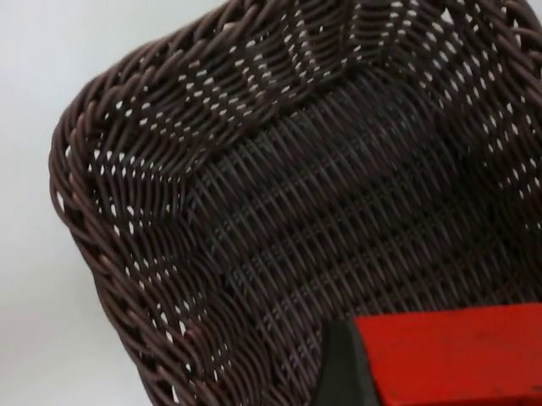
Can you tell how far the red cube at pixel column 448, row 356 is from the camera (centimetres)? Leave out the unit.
10.0

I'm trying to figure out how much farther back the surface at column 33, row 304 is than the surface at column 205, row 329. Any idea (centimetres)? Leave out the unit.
3.8

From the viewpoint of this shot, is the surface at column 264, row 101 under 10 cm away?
nope

